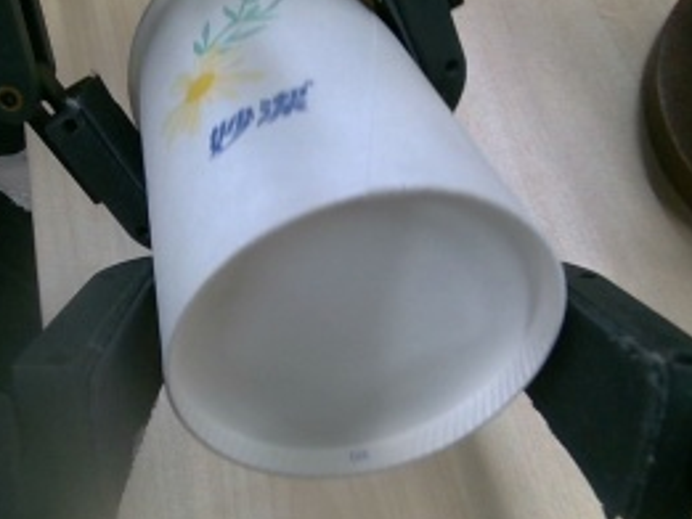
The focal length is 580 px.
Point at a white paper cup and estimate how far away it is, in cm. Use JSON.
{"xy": [361, 289], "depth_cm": 6.5}
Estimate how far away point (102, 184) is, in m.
0.12
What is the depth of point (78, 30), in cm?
21.6
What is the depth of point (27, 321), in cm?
27.0
